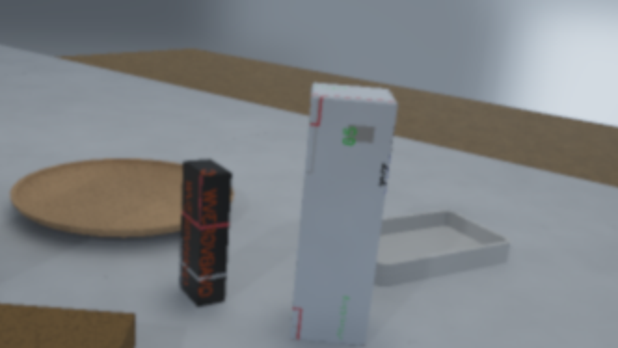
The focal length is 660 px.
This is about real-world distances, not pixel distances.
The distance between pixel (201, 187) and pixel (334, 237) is 6 cm.
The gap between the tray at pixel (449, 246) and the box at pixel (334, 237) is 3 cm.
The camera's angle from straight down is 73 deg.
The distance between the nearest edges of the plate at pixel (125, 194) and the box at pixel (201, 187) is 5 cm.
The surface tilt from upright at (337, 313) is 0 deg.
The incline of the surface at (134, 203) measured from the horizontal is 0 deg.
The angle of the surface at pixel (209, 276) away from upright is 0 deg.
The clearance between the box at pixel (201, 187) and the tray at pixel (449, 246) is 8 cm.
